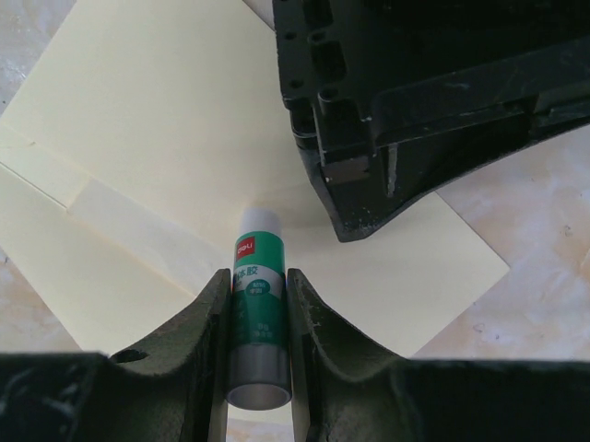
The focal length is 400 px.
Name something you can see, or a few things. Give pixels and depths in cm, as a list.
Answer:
- envelope (139, 120): 15.6 cm
- green-and-white glue stick (257, 295): 13.0 cm

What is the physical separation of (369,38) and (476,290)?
6.39 inches

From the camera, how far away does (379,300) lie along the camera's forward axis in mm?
202

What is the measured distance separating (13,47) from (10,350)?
13.9cm

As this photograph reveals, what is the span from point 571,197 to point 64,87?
229 mm

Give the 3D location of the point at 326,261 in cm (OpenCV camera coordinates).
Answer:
(1.5, 1.9, 19.0)

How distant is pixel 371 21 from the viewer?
0.089 m

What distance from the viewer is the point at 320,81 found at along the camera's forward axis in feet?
0.299

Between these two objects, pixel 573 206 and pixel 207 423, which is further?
pixel 573 206

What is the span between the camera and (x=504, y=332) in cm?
22.2

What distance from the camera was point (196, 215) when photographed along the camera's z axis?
0.173 meters

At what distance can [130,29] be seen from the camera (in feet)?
0.471

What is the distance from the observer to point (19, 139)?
0.152 m

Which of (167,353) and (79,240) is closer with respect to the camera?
(167,353)

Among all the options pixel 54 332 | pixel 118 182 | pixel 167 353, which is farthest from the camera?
pixel 54 332

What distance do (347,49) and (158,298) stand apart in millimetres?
144

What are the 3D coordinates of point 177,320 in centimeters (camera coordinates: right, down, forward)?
(-2.8, 2.4, 9.4)

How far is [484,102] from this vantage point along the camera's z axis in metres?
0.080
